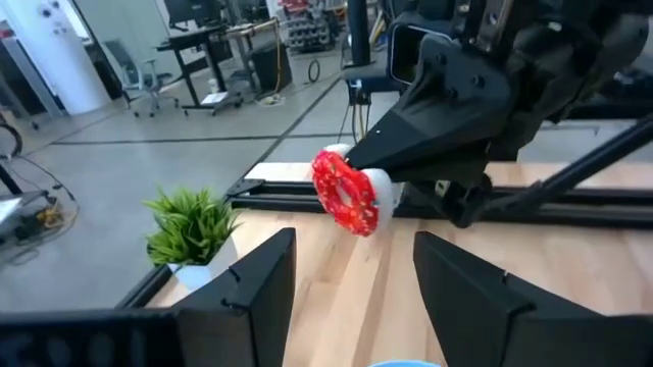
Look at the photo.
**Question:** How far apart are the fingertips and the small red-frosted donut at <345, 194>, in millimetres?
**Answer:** 51 millimetres

